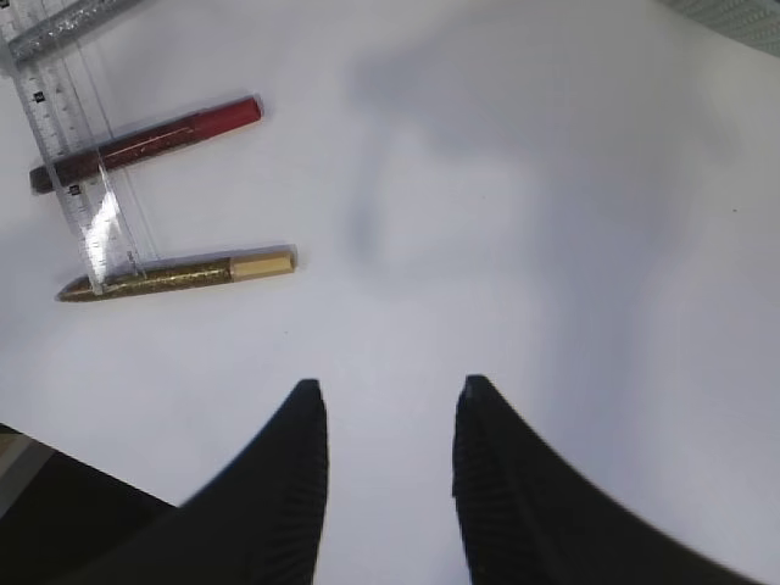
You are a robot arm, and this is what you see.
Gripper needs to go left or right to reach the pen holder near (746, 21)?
Right.
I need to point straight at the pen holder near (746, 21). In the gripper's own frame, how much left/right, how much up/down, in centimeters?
Right: 15.2 cm, up: 6.4 cm.
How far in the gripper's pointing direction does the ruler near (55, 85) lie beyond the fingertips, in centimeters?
23.4 cm.
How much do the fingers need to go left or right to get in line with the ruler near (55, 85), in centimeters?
Left: 17.0 cm.
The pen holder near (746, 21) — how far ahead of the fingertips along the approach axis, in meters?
0.164 m.
